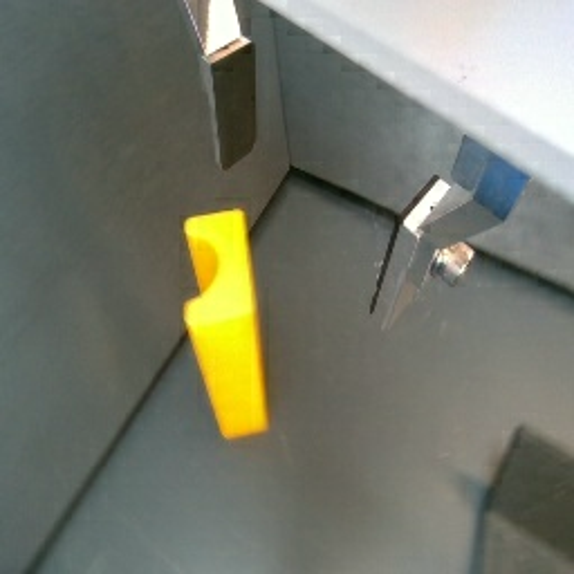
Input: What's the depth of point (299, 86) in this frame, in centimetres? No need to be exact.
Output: 33 cm
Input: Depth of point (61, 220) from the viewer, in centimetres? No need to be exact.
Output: 21 cm
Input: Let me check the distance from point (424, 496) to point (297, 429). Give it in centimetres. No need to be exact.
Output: 8 cm
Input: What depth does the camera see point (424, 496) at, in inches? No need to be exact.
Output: 8 in
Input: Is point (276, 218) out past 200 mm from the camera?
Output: yes
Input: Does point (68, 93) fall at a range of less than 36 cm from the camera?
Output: yes
